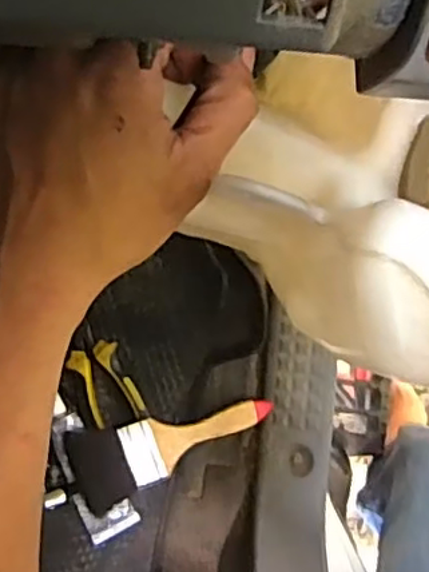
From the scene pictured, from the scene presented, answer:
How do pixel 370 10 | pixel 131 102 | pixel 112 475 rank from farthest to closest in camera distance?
1. pixel 112 475
2. pixel 131 102
3. pixel 370 10

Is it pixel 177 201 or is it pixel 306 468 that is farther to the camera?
pixel 306 468

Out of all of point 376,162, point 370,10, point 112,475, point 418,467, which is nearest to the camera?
point 370,10

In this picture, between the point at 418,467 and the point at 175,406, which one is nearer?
the point at 175,406

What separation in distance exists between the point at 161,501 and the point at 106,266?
413 millimetres

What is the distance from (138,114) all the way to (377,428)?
75.9 cm

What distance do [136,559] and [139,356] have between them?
0.587 ft

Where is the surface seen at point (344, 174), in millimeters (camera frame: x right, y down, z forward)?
(49, -43, 306)

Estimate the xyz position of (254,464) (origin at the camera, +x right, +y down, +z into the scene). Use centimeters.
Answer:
(3.5, 16.2, 67.9)

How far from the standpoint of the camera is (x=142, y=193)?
295 mm

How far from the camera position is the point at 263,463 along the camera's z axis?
2.226ft

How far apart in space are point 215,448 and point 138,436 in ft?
0.276

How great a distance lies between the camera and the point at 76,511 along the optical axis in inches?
24.77

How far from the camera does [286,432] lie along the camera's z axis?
68.4cm

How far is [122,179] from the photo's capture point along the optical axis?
11.36 inches

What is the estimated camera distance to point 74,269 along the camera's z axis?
0.972 ft

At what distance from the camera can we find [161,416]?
669mm

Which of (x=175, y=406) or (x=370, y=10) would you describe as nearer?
(x=370, y=10)

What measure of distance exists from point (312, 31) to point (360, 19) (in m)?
0.010

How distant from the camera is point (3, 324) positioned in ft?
0.970

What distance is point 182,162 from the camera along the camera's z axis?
299 mm

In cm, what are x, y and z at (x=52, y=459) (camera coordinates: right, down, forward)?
(-14.0, 15.1, 63.2)
